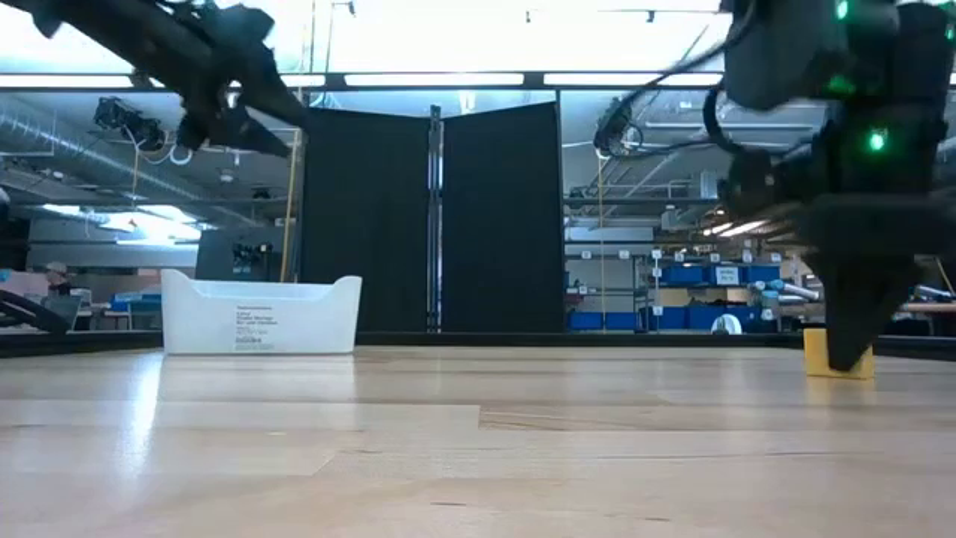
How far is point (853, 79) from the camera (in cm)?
26.0
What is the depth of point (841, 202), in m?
0.23
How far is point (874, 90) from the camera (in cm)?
27.6
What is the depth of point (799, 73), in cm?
25.1
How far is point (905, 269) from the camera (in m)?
0.24
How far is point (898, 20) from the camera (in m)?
0.25
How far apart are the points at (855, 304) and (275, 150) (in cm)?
51.6
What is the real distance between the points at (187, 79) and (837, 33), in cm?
47.7
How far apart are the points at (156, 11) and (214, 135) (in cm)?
11.4
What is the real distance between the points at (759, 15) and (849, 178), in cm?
10.9
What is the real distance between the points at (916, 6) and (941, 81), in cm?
4.7
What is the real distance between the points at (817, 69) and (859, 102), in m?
0.06
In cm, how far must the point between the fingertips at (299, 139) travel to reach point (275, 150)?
3.5
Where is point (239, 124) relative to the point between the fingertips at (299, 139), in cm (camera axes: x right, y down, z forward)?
-6.3, -1.6, 0.1
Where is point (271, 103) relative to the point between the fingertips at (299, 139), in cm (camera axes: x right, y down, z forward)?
-0.2, -1.5, -6.5
